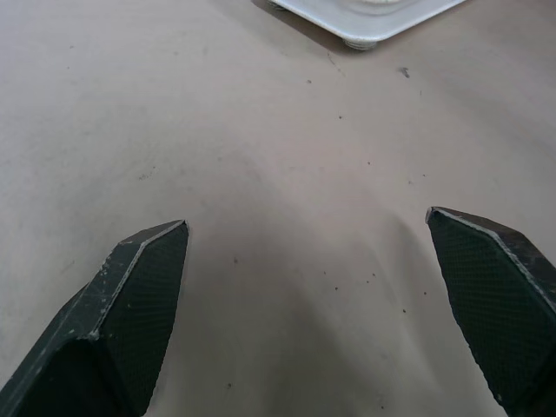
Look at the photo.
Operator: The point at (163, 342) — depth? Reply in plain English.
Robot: Approximately 7.7 cm.
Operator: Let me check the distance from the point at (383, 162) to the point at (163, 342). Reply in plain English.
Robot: approx 10.4 cm
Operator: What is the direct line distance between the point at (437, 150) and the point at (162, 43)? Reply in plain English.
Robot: About 14.3 cm, straight-line.
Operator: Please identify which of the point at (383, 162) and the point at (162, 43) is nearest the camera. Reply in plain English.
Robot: Pretty sure it's the point at (383, 162).
